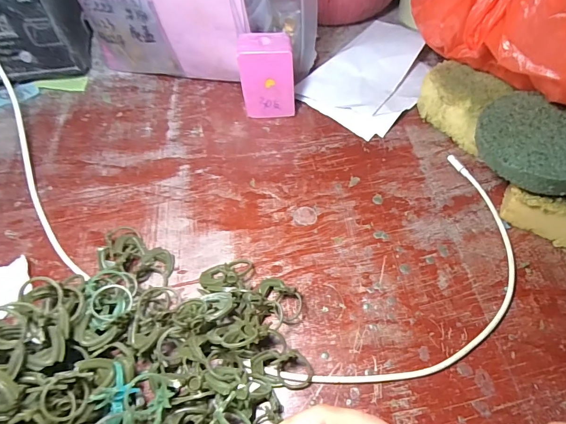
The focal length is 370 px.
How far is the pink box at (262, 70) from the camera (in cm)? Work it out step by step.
Edges: (263, 33), (267, 118)
Actual span ≈ 8.2 cm
Apparent span = √((267 − 263)² + (118 − 33)²) = 85 px
Depth = focal length × actual span / apparent span = 370 × 8.2 / 85 = 35.7 cm
